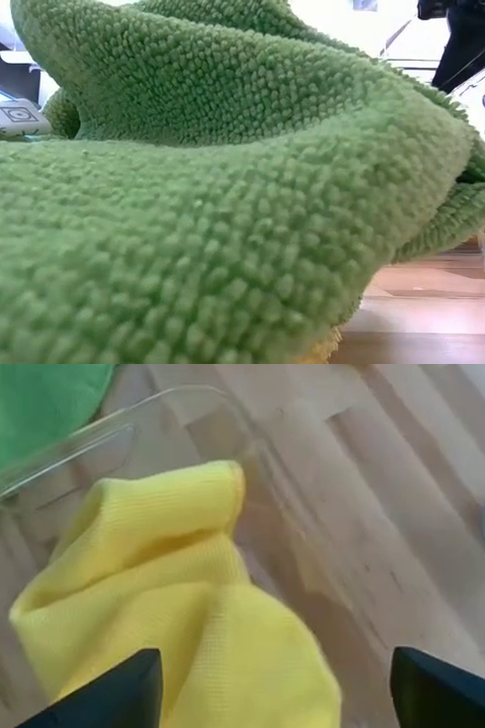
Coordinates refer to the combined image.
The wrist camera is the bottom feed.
**How far does the hand need to go straight ahead to be even with the yellow towel at (202, 658)? (Unit: centimeters)**
9.2

**To get my fingers lined up with the yellow towel at (202, 658), which way and how far do I move sideways? (Unit: centimeters) Positive means right.**
-2.6

